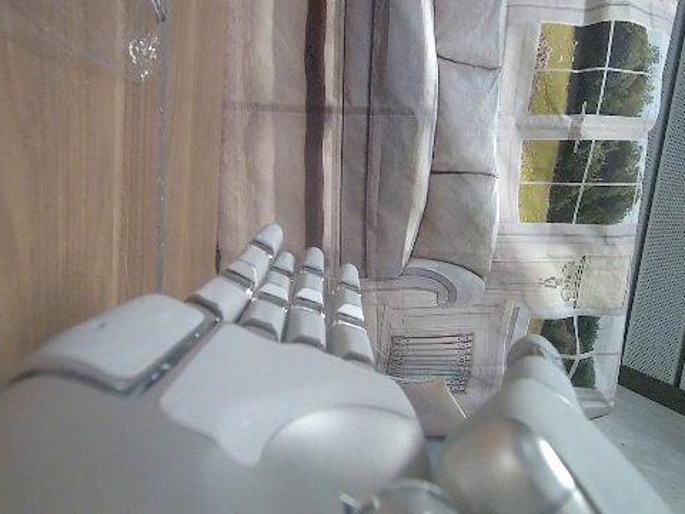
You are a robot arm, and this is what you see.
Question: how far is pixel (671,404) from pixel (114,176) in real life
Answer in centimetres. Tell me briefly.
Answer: The distance from pixel (114,176) to pixel (671,404) is 172.0 centimeters.

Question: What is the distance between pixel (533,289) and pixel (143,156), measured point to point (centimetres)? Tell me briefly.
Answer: Pixel (533,289) and pixel (143,156) are 71.8 centimeters apart.

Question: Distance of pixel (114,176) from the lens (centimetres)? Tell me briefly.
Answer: The distance between the lens and pixel (114,176) is 23.8 centimeters.

